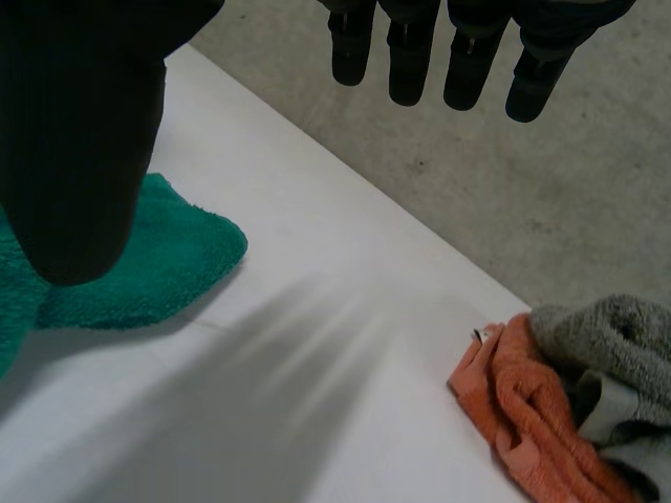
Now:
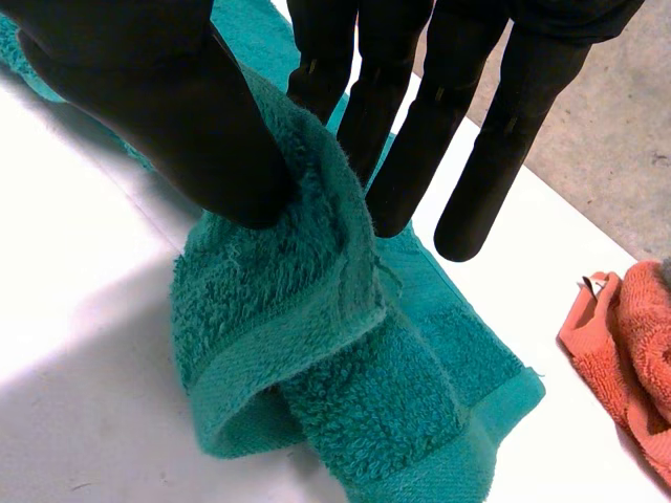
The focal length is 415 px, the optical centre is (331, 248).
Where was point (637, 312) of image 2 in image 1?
[500, 357]
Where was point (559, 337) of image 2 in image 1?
[449, 382]
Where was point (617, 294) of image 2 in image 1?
[497, 343]
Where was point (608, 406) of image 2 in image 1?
[484, 433]
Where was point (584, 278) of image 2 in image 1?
[475, 330]
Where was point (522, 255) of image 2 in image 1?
[424, 315]
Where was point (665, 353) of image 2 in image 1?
[514, 387]
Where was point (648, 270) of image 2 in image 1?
[520, 321]
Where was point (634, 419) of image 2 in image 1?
[500, 441]
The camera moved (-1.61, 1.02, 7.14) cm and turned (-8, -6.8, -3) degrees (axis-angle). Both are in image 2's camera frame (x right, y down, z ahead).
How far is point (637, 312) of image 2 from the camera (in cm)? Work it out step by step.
Same point in image 1: (500, 357)
Lens distortion: small
Corrected for the turn = (500, 357) rotated by (8, 6.8, 3) degrees = (550, 311)
Parallax in x = 550 − 637 = -87 px
Pixels from centre = 550 − 331 = 219 px
Depth = (focal length × move right − pixels from centre × move ahead) ÷ parallax = (415 × (-1.61) − 219 × 7.14) ÷ (-87) = (-668.15 − 1563.66) ÷ (-87) = -2231.81 ÷ (-87) = 25.7 cm
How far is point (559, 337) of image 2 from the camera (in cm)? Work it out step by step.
Same point in image 1: (449, 382)
Lens distortion: small
Corrected for the turn = (449, 382) rotated by (8, 6.8, 3) degrees = (493, 332)
Parallax in x = 493 − 559 = -66 px
Pixels from centre = 493 − 331 = 162 px
Depth = (focal length × move right − pixels from centre × move ahead) ÷ parallax = (415 × (-1.61) − 162 × 7.14) ÷ (-66) = (-668.15 − 1156.68) ÷ (-66) = -1824.83 ÷ (-66) = 27.6 cm
